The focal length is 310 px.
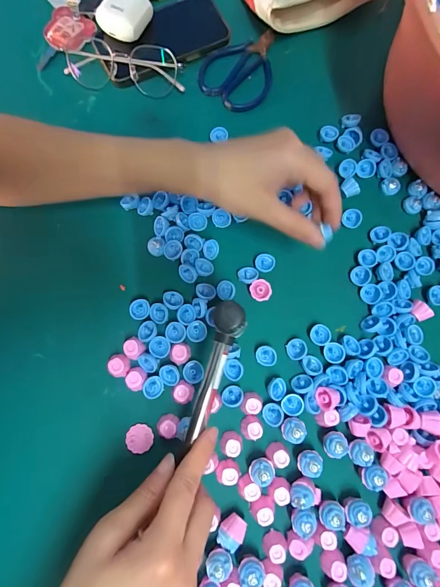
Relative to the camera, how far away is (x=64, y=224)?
1.008 feet

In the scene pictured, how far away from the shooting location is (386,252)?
1.022 ft

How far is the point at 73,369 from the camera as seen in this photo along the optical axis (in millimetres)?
284

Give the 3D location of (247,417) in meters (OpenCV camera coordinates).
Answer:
(0.025, 0.113, 0.279)

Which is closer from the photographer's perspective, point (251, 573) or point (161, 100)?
point (251, 573)

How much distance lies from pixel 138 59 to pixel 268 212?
0.826 feet

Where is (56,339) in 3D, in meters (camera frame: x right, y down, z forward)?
(-0.153, 0.043, 0.289)

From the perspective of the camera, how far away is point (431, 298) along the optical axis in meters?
0.31

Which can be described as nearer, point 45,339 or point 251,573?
point 251,573

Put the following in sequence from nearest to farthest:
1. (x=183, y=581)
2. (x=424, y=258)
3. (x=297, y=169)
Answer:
(x=183, y=581) → (x=297, y=169) → (x=424, y=258)

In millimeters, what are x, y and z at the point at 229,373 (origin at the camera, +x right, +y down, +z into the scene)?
(8, 74, 285)

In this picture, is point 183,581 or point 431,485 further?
point 431,485

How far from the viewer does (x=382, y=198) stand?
0.34 m

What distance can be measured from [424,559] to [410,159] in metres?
0.36

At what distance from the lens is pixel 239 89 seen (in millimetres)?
354

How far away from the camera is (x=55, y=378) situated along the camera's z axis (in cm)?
28.1

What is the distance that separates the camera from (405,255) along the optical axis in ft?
1.02

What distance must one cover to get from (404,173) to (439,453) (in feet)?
0.91

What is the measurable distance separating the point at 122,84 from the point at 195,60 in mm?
88

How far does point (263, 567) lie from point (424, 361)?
0.22 metres

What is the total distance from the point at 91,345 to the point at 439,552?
0.35 meters

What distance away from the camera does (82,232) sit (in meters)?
0.31

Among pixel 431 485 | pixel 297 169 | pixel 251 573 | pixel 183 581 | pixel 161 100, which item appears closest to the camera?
pixel 183 581
